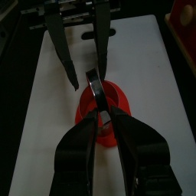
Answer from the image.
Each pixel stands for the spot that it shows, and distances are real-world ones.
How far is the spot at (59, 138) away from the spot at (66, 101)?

Around 5 centimetres.

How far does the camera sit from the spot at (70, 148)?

Somewhere near 7 centimetres.

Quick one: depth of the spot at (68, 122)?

Around 20 centimetres.

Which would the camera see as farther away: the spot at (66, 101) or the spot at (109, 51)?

That's the spot at (109, 51).

